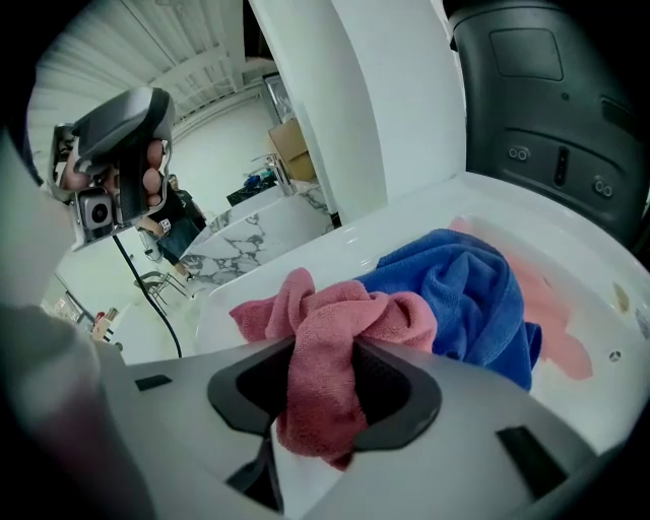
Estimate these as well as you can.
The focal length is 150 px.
Seen from the camera, point 415,331 lies at a depth of 93 mm.
Of the rose towel located at 336,325 and point 293,241, the one nearer the lens is the rose towel located at 336,325.
Point 433,166 lies at a distance from the rose towel located at 336,325 of about 264 mm.
For point 441,177 versus point 370,284, the deeper object is point 441,177.
The direct distance between point 441,177 and point 293,241 works out to 377 mm.
In camera coordinates, point 433,166 has a depth of 185 mm.
